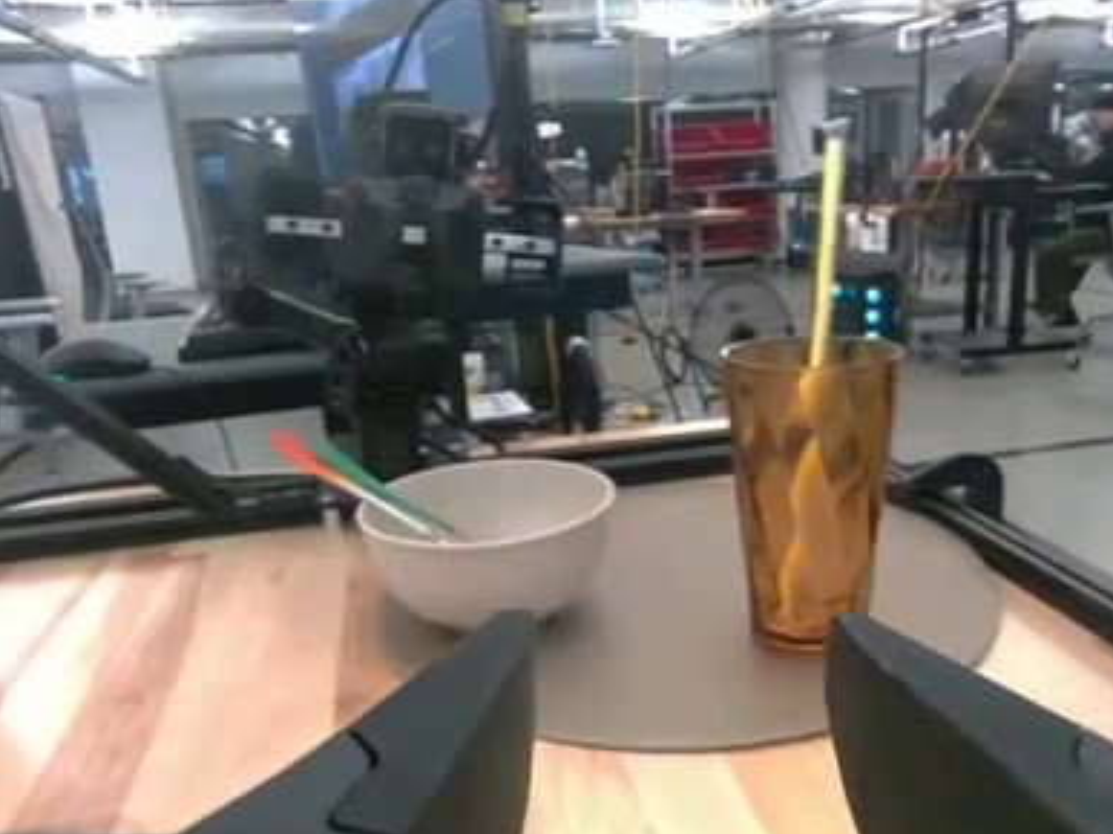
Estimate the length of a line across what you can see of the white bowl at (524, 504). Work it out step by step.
Actual span ≈ 12.6 cm
Edge pixels: (375, 560), (605, 523)
Span in pixels = √((605 − 375)² + (560 − 523)²) = 233 px
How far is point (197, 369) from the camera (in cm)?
104.1
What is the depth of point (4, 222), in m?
3.564
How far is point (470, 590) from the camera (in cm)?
50.5
